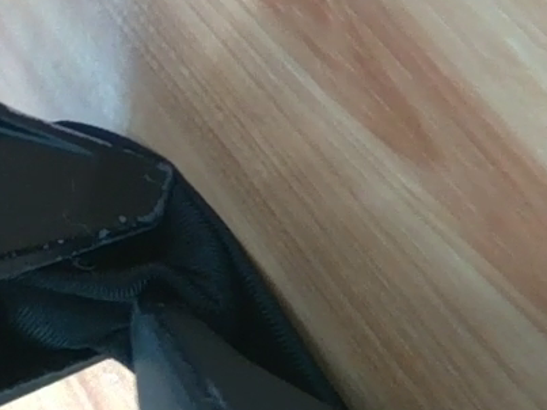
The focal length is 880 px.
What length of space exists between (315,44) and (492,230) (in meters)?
0.030

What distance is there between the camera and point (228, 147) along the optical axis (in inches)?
5.21

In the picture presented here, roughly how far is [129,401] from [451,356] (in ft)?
0.336

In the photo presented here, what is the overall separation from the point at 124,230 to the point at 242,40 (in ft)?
0.110

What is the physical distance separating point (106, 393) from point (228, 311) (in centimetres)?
8.0

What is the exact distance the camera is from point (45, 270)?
14.0 centimetres

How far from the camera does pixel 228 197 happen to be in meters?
0.137

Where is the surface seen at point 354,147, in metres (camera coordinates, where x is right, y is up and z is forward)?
(0.009, 0.007, 0.112)

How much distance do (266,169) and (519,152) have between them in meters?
0.041

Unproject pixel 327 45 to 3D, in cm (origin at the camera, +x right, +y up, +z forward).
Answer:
(0.6, 1.9, 10.9)

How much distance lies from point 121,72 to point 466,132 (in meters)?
0.069

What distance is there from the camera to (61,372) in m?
0.154

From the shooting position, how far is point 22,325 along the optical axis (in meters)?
0.150

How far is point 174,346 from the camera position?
4.38 inches

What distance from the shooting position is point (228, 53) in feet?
0.407

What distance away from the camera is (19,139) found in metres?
0.137

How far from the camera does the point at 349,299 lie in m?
0.123

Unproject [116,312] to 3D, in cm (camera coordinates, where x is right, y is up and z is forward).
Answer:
(-2.6, -1.8, 14.4)
